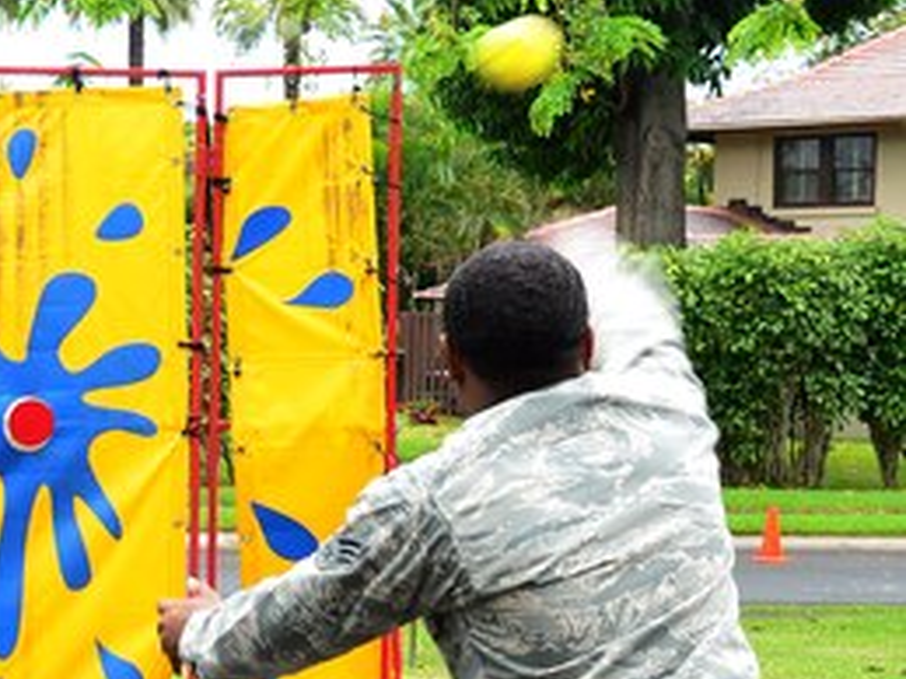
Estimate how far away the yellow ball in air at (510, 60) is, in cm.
754.3
